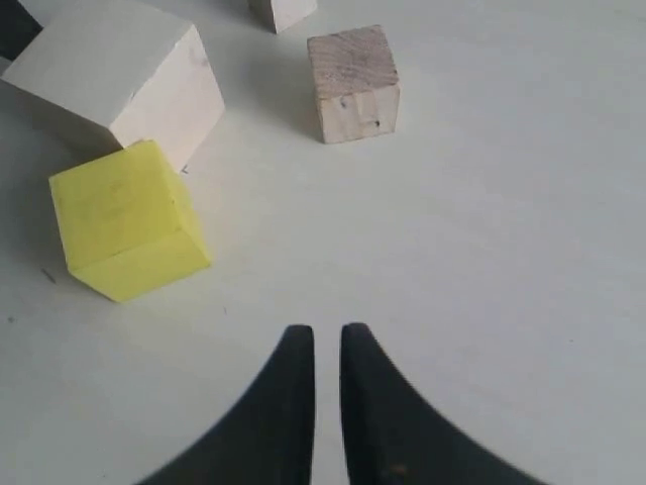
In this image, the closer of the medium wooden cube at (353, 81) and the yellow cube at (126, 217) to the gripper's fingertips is the yellow cube.
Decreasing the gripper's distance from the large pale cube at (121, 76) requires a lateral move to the left.
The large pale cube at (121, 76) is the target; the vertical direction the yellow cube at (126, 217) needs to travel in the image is up.
